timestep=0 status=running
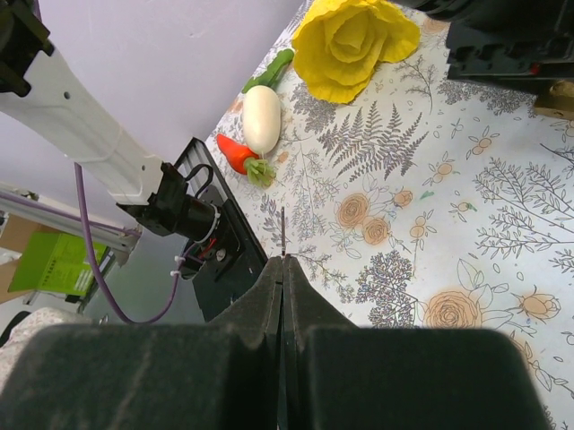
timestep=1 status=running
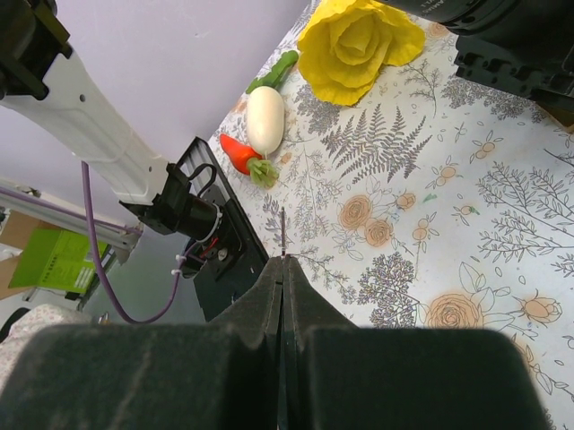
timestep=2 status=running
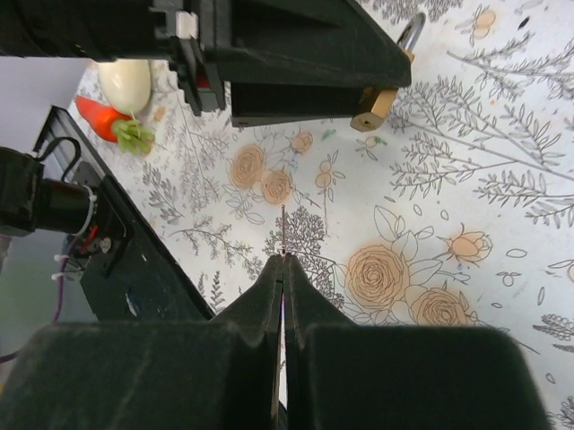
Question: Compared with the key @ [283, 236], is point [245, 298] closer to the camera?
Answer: Yes.

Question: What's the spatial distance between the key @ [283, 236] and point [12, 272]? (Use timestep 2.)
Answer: 60.4cm.

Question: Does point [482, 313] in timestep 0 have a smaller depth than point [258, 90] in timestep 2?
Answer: No.

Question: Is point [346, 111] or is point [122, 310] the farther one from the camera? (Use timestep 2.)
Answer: Point [122, 310].

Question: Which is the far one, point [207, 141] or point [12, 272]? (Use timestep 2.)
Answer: Point [12, 272].

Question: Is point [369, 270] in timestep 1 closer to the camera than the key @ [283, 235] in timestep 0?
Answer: Yes.

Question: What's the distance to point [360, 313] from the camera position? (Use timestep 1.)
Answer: 31.3cm.

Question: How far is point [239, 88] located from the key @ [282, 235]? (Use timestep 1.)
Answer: 46.3cm.

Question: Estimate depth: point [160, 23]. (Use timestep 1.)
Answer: 65.0cm.

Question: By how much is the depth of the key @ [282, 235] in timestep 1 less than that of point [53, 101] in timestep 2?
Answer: 19.5cm.

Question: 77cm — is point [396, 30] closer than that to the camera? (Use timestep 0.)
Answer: Yes.

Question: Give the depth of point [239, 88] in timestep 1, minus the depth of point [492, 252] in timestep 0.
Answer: 51.3cm.

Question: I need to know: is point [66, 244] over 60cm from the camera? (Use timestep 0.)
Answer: Yes.

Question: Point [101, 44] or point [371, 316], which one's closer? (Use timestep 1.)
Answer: Point [371, 316].

